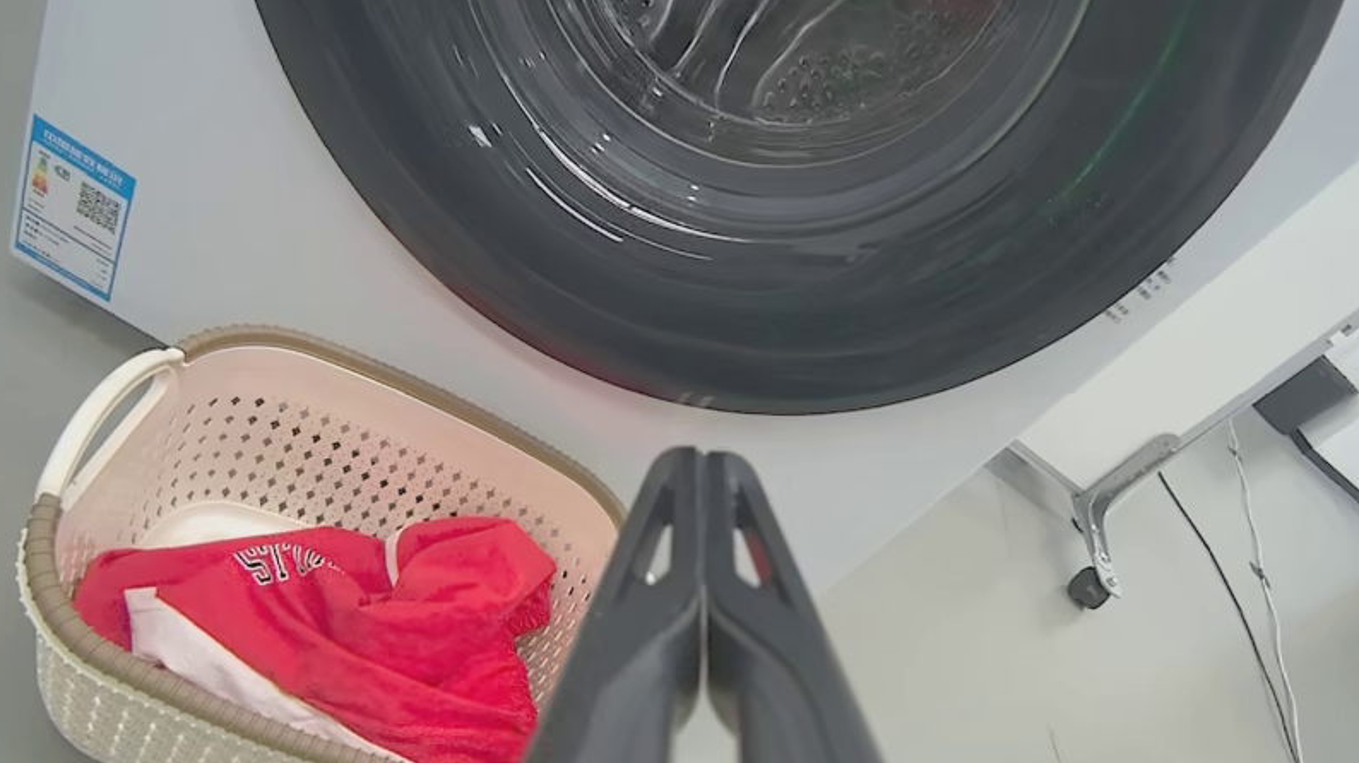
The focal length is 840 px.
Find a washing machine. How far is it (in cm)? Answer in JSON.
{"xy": [721, 84], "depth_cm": 39.3}
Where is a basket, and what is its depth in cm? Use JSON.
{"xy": [279, 435], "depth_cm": 44.0}
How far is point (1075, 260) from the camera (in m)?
0.355
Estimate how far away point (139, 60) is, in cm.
39.0
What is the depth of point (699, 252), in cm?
38.7
